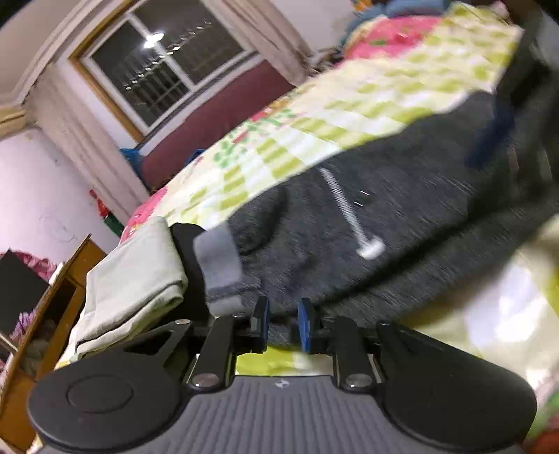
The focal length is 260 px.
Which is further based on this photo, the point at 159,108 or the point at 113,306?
the point at 159,108

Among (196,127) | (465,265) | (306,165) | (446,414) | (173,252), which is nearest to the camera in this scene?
(446,414)

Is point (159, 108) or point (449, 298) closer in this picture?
point (449, 298)

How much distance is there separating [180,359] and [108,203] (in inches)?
101.35

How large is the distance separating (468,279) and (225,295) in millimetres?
183

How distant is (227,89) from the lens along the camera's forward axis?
6.493 feet

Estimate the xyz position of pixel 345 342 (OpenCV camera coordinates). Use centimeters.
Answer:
(2.2, 3.4, 8.1)

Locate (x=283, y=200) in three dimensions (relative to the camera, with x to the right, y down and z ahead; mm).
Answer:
(3, -37, 237)

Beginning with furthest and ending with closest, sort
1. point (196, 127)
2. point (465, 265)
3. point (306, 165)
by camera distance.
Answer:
point (196, 127)
point (306, 165)
point (465, 265)

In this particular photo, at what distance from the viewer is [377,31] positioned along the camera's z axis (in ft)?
2.604

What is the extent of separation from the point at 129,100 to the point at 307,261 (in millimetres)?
2830

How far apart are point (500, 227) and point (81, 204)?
2.721 meters

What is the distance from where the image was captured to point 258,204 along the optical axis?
0.241 meters

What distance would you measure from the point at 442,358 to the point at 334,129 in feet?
1.548

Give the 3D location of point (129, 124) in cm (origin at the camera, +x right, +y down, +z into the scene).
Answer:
(-147.2, -114.9, 205.6)

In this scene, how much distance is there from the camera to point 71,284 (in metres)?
1.075

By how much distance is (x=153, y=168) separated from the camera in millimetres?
2136

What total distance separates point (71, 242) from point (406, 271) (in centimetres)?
233.2

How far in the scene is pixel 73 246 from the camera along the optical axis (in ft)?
5.416

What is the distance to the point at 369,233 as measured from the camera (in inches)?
7.10

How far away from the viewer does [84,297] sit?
1.090 metres

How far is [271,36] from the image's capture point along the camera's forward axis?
1.716 metres

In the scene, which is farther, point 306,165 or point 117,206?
point 117,206
